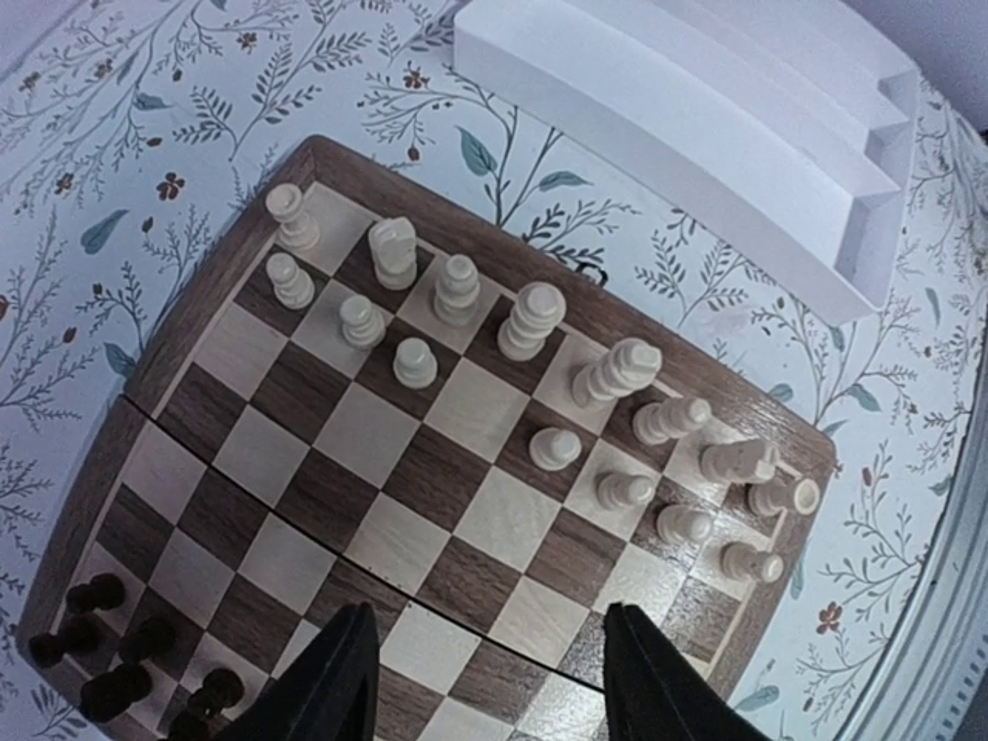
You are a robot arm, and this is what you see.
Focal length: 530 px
Prompt: Teleop check — nudging the hand 200 mm forward, would it still be short of the board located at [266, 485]?
Response: No

Prompt: According to the camera on the gripper, do we move up or down to point at the small cream pawn located at [294, 284]? Answer in a sentence.
Response: It's up.

Prompt: From where the fingers are now, what move reaches the white tray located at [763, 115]? Give all three directions. Answer in mm. A rough figure will do. Answer in a sentence.
Response: It's 167 mm right, 109 mm up and 247 mm forward.

Prompt: If the hand keeps moving straight where it points, how far until the fingertips are level with the small cream pawn located at [294, 284], in mm? A rough figure will do. Tell me briefly.
Response: About 114 mm, forward only.

Prompt: Lateral offset direction of the board relative to the TCP: left or right? Answer in a sentence.
Response: The answer is left.

